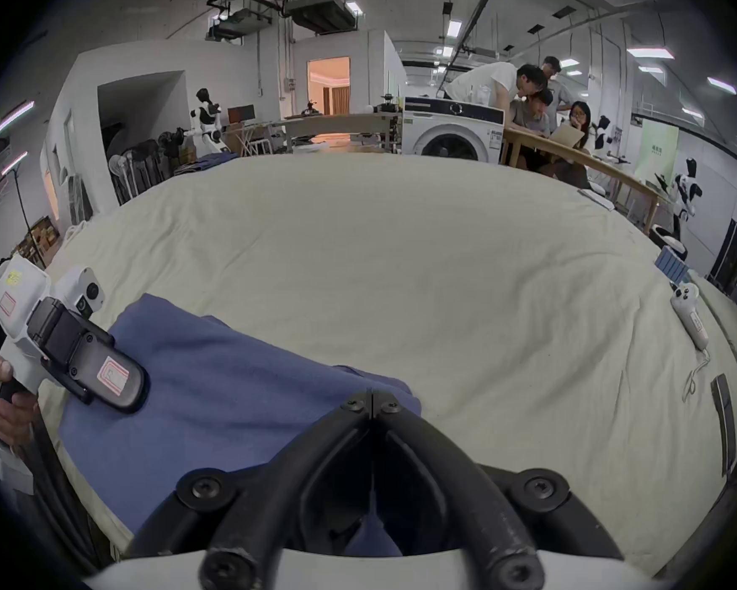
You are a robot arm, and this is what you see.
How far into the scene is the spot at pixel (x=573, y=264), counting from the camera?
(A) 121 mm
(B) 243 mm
(B) 243 mm

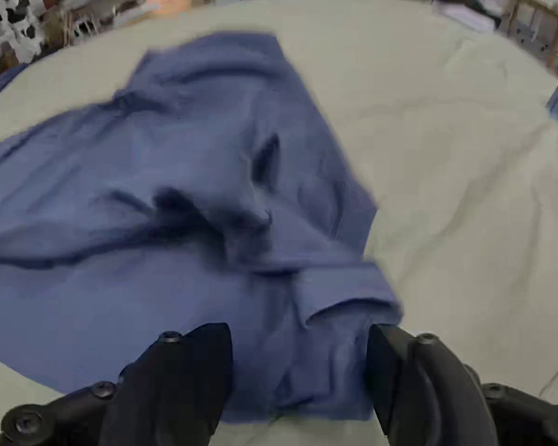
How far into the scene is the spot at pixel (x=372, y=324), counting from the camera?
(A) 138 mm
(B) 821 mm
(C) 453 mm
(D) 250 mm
(A) 138 mm

